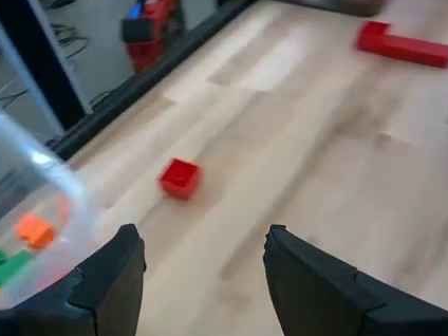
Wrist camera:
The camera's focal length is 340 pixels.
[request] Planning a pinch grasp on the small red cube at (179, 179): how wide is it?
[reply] 3.5 centimetres
